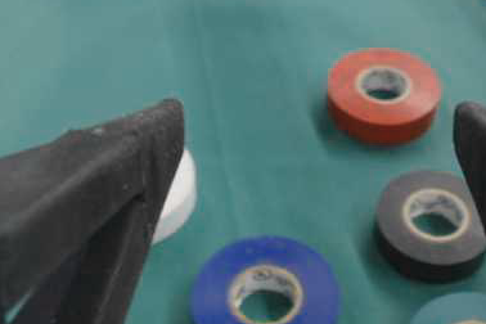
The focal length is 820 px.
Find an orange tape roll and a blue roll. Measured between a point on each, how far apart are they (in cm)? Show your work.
Orange tape roll: pixel (383, 89), depth: about 55.7 cm
Blue roll: pixel (280, 265), depth: about 42.5 cm
Difference across the image: about 11.1 cm
Depth difference = 55.7 - 42.5 = 13.2 cm
Distance = sqrt(difference across the image^2 + depth difference^2) = sqrt(11.1^2 + 13.2^2) = 17.2 cm
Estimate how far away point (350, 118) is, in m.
0.515
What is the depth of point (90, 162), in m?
0.116
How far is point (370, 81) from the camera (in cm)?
54.9
